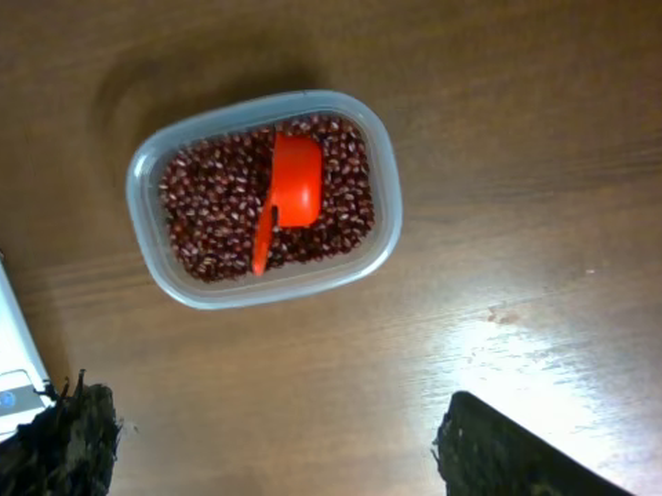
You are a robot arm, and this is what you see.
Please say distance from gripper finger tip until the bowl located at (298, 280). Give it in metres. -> approx 0.188 metres
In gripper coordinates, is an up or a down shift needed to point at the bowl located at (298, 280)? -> You'd move down.
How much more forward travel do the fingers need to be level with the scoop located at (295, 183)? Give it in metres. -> 0.190 metres ahead.
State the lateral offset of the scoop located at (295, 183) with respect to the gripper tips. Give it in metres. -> Looks like 0.006 metres right.
